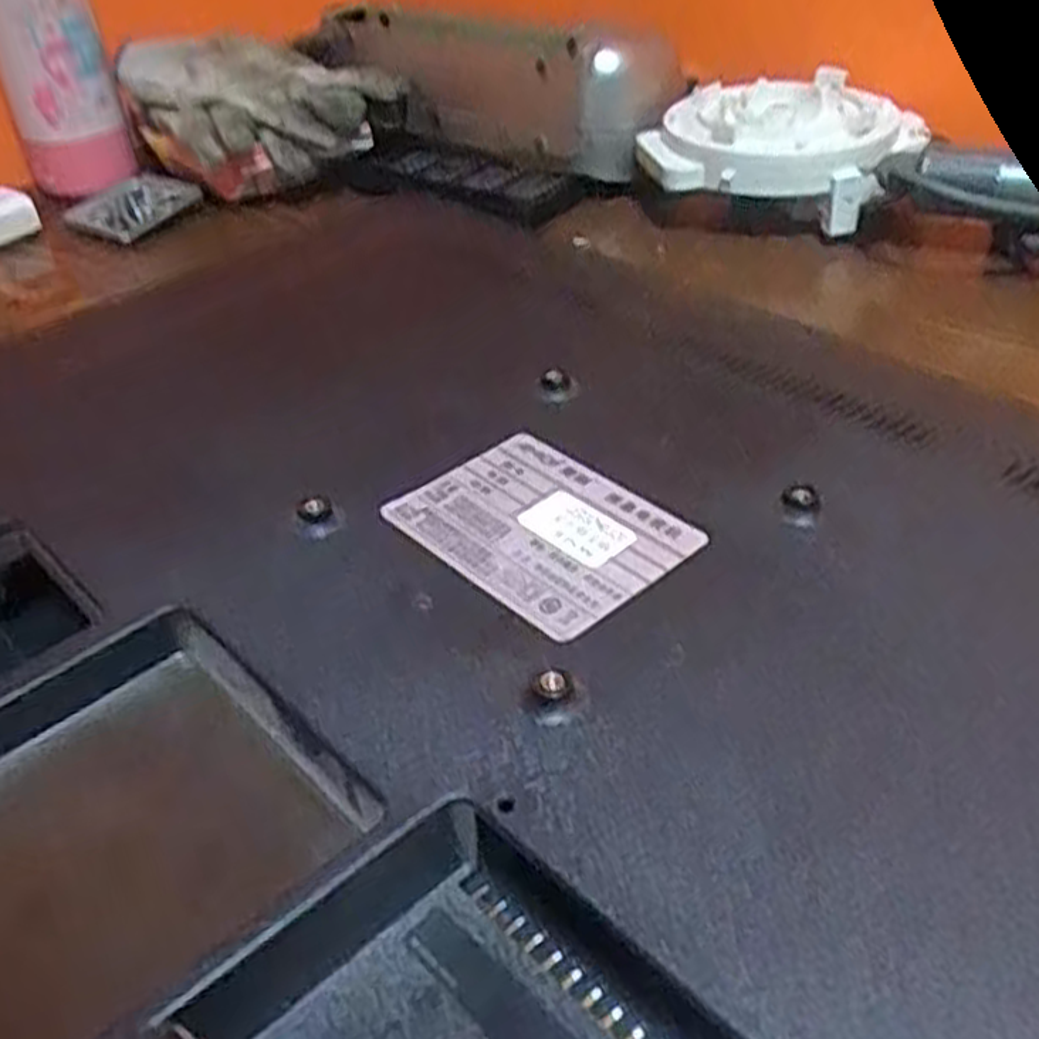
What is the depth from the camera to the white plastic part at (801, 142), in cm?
58.8
